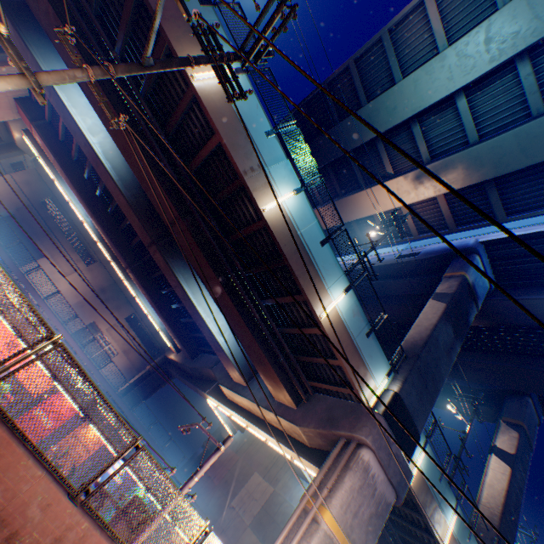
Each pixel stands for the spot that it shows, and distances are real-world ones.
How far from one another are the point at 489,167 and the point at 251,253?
15.0 meters

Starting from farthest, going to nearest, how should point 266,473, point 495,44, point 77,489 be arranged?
1. point 266,473
2. point 495,44
3. point 77,489

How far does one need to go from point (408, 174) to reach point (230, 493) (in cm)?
3002

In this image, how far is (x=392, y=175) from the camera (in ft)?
69.4

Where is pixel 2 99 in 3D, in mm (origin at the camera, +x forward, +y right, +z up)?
(21734, -21497, 13822)

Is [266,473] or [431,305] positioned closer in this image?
[431,305]

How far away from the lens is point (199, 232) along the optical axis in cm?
1253

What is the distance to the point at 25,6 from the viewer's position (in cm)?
1423

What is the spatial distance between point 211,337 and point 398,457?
12.5m

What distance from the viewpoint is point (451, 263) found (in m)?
20.5

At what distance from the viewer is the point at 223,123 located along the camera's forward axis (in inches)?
390

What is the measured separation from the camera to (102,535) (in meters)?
4.79

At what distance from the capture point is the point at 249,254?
42.8 feet

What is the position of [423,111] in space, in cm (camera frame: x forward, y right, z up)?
(1803, 1006, 1062)

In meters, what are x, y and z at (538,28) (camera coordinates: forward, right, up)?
(12.27, 12.02, 10.98)

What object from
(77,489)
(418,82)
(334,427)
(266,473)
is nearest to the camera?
(77,489)

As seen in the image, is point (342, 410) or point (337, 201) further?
point (337, 201)

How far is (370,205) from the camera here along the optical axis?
73.3 ft

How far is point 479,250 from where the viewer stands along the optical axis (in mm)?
20422

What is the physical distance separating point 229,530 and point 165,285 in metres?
20.8

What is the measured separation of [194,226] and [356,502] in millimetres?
13042

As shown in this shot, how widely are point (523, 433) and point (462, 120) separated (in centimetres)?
2403

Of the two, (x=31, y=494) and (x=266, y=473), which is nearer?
(x=31, y=494)
